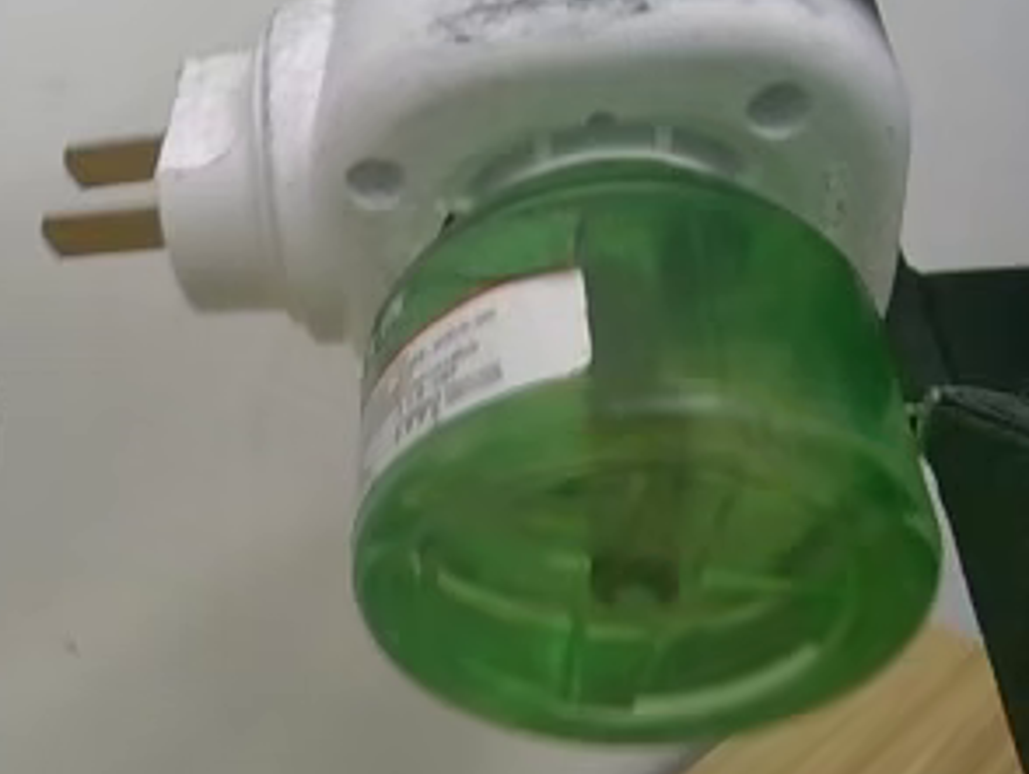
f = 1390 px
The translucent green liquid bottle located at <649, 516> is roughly 4.0 cm across.
